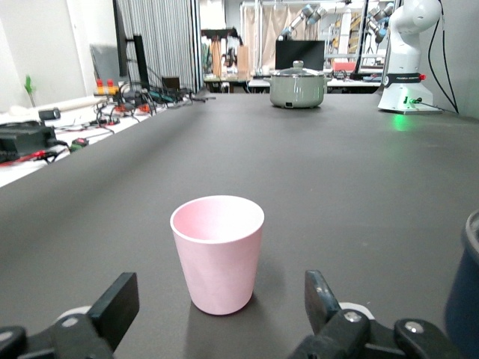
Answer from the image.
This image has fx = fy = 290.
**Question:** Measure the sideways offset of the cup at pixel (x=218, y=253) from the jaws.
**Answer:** left 0.7 cm

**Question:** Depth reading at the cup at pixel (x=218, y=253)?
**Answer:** roughly 20.9 cm

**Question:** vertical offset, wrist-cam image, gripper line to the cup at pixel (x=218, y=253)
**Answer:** up 0.7 cm

